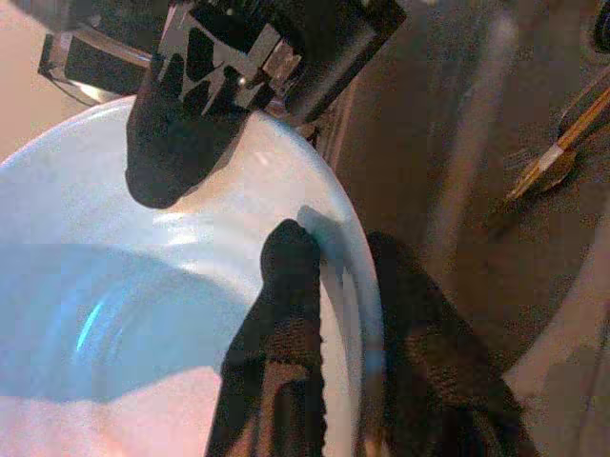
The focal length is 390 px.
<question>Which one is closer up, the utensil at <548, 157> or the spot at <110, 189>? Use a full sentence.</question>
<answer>Between the utensil at <548, 157> and the spot at <110, 189>, the one more in the foreground is the spot at <110, 189>.</answer>
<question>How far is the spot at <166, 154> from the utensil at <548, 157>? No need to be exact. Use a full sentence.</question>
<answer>The Euclidean distance from the spot at <166, 154> to the utensil at <548, 157> measures 35 cm.</answer>
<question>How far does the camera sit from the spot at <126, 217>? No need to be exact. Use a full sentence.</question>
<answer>In camera coordinates, the spot at <126, 217> has a depth of 15 cm.</answer>
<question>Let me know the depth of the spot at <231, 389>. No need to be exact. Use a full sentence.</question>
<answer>The spot at <231, 389> lies at roughly 6 cm from the camera.</answer>
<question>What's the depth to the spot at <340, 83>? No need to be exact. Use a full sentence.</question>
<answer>The range from the camera to the spot at <340, 83> is 9 cm.</answer>
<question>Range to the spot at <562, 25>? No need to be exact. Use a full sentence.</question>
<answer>Along the camera's viewing axis, the spot at <562, 25> is 40 cm out.</answer>
